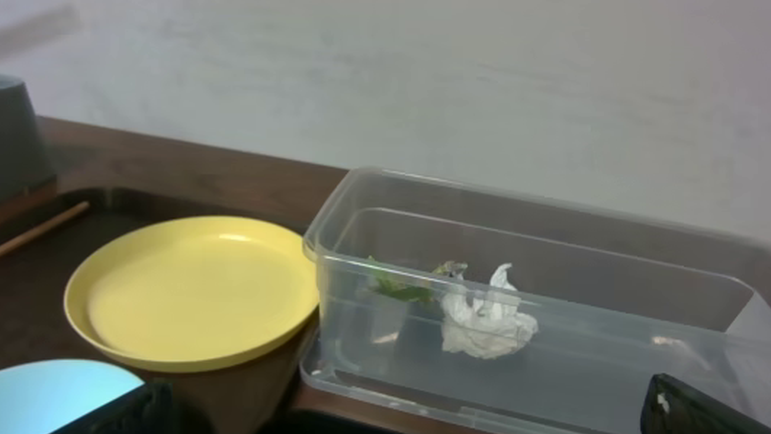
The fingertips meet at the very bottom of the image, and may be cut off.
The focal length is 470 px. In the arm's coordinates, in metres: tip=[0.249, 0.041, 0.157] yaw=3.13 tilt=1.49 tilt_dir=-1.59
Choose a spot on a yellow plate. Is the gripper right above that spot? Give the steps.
Yellow plate: at (190, 295)
Going straight down, the gripper lands: below the image
Gap right in the image ≈ -0.153 m
Gap up in the image ≈ 0.235 m
Image right, in the arm's axes = (cos(yaw), sin(yaw)) = (cos(3.13), sin(3.13)) = (-1.000, 0.012)
Image up, in the arm's axes = (-sin(yaw), cos(yaw)) = (-0.012, -1.000)
Move = gap right × image right + gap up × image up = -0.153 × (-1.000, 0.012) + 0.235 × (-0.012, -1.000) = (0.150, -0.237) m
Goal = tip + move = (0.249, 0.041) + (0.150, -0.237) = (0.399, -0.196) m
Distance to move = √(0.150² + (-0.237)²) = 0.280 m
Lined up (within 0.02 m)? 0.280 ≥ 0.02, so no
